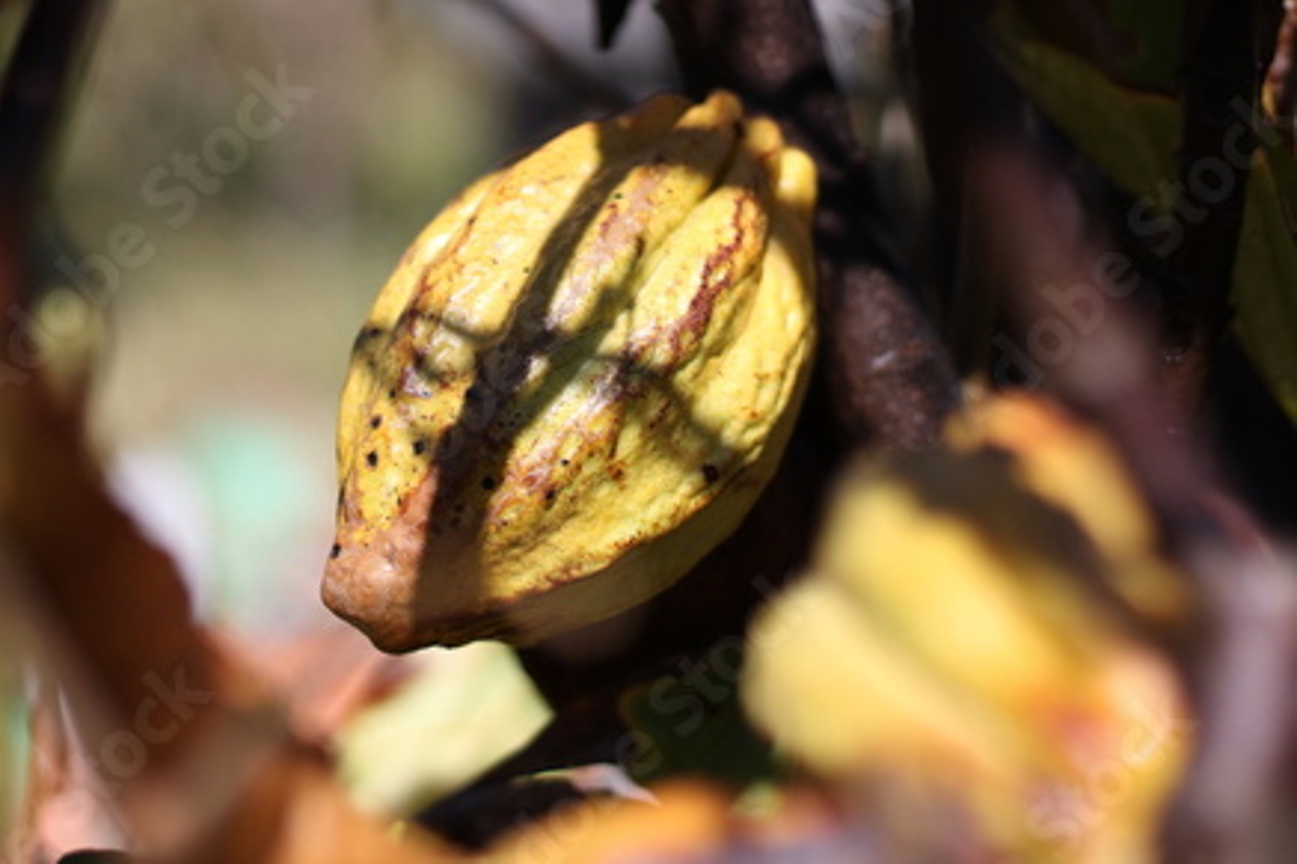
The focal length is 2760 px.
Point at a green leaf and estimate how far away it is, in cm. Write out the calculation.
Position in the image: (1096, 111)
Edge pixels: (995, 34), (1176, 173)
Size in the image = sqrt((1176 - 995)^2 + (173 - 34)^2) = 228 px
Real size: about 6.2 cm
Distance from the camera = focal length * real size / size in the image = 2760 * 6.2 / 228 = 75.1 cm
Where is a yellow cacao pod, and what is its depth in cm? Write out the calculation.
Position in the image: (574, 378)
Edge pixels: (372, 639), (770, 123)
Size in the image = sqrt((770 - 372)^2 + (639 - 123)^2) = 652 px
Real size: about 15.9 cm
Distance from the camera = focal length * real size / size in the image = 2760 * 15.9 / 652 = 67.3 cm
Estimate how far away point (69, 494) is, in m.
0.596
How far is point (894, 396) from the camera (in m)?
0.736
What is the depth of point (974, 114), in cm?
79.0
